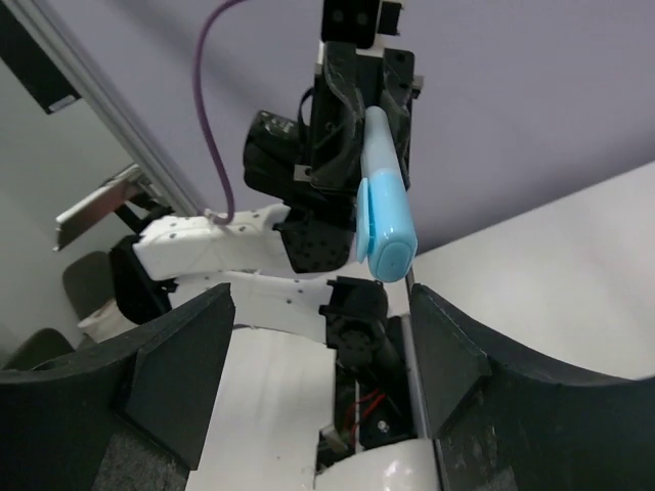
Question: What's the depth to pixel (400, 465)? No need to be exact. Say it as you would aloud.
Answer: Seventeen inches

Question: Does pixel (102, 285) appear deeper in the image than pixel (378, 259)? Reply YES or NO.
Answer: YES

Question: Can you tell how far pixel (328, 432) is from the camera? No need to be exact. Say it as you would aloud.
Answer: Twenty inches

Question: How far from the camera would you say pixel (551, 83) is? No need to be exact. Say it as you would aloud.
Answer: Twenty-four inches

